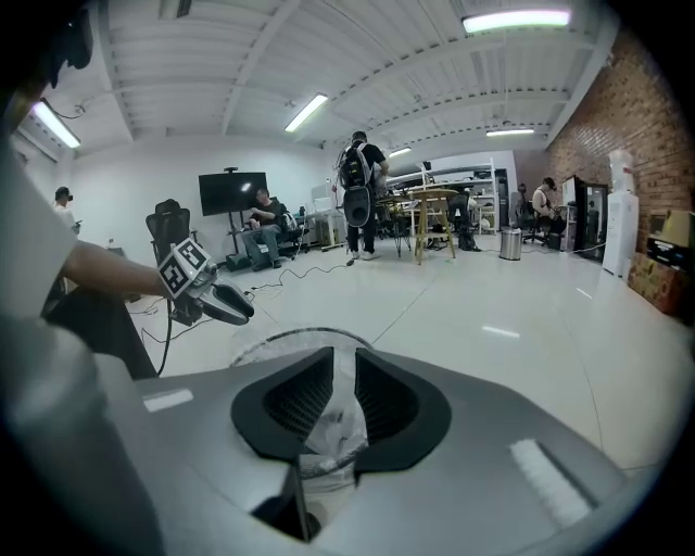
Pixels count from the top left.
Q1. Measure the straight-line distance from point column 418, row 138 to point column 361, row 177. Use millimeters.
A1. 4031 millimeters

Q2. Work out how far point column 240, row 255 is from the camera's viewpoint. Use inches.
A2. 102.8 inches

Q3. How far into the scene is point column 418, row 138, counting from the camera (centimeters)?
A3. 376.9 centimeters

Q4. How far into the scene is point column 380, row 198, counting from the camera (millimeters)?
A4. 1885 millimeters

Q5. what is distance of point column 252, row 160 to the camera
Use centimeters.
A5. 284.0 centimeters

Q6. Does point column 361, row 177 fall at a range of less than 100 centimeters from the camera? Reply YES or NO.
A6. NO

